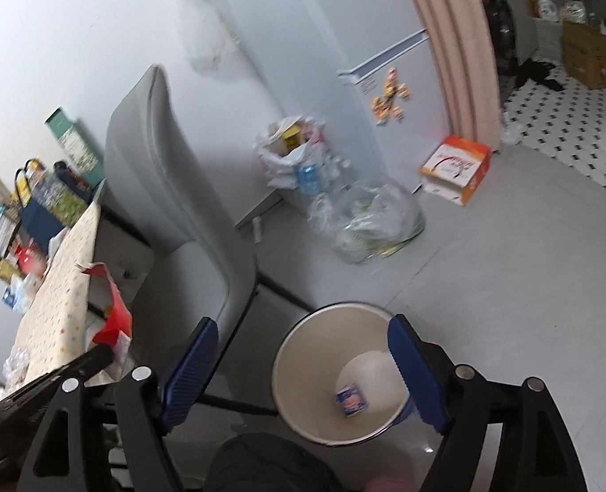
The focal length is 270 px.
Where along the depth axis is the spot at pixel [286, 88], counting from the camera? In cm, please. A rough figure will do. From where the picture was taken, the spot at pixel [286, 88] is about 94 centimeters away.
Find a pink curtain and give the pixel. [451, 42]
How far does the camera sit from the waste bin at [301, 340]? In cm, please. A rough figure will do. The waste bin at [301, 340] sits 48 centimeters from the camera.
